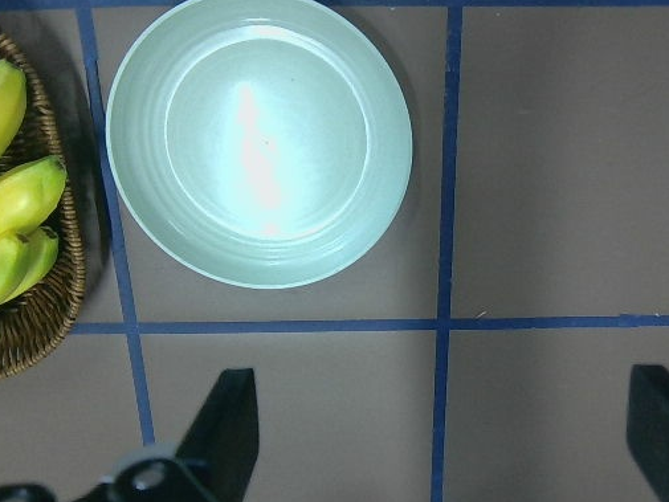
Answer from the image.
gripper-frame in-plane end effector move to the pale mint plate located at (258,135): 11.1 centimetres to the left, 4.6 centimetres up
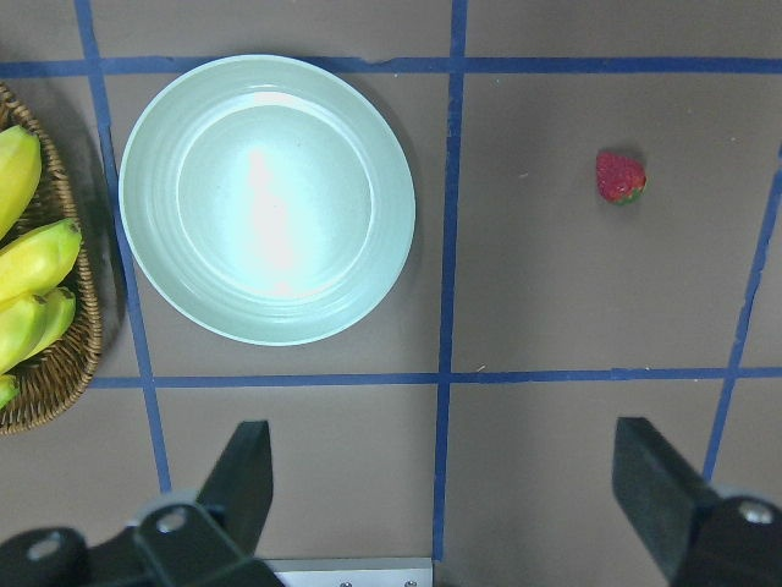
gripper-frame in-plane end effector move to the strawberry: 13.0 centimetres to the right, 6.7 centimetres up
